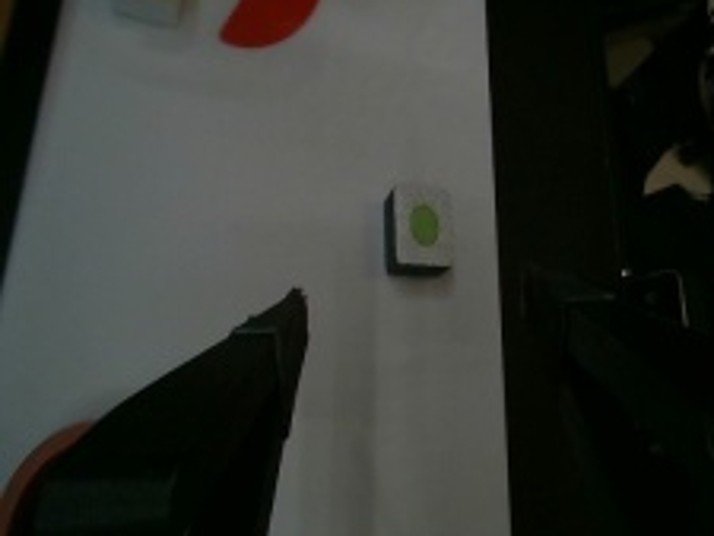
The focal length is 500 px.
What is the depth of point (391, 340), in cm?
29.5
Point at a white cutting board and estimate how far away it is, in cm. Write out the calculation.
Pixel: (182, 182)
Opposite edges: (14, 242), (493, 242)
Size in the image = 493 - 14 = 479 px
True size ≈ 26.8 cm
Distance = focal length * true size / size in the image = 500 * 26.8 / 479 = 28.0 cm
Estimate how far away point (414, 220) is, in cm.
29.8
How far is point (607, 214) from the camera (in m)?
0.37
